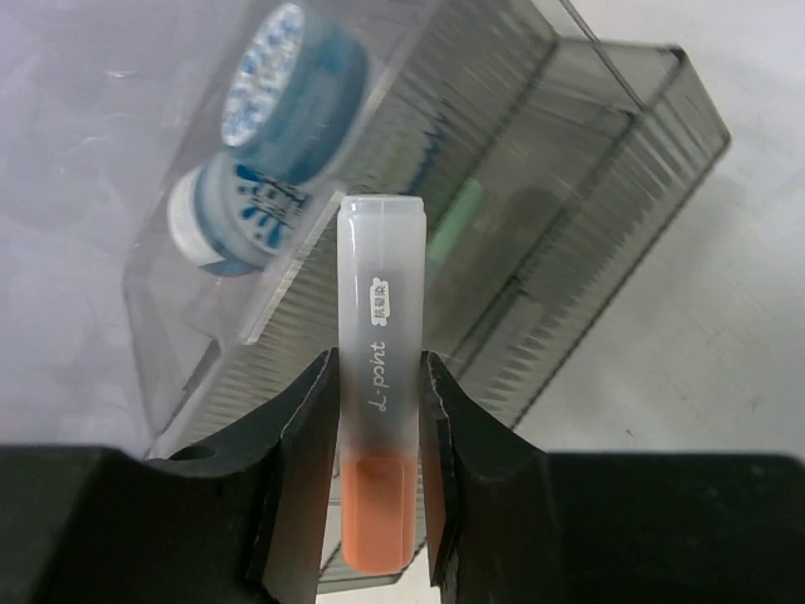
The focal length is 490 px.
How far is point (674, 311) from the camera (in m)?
0.23
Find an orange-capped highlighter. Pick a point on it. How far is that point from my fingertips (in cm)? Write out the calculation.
Where the fingertips would meet: at (382, 364), depth ≈ 14.9 cm
Orange-capped highlighter: at (381, 227), depth ≈ 12.9 cm
Ahead = object depth - fingertip depth = 12.9 - 14.9 = -2.0 cm
Right of the fingertips ≈ 0.1 cm
Down from the fingertips ≈ -3.8 cm
Total distance = √(ahead² + right² + down²) = √((-2.0)² + 0.1² + (-3.8)²) = 4.3 cm
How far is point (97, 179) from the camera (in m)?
0.40
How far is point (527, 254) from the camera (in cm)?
22.5
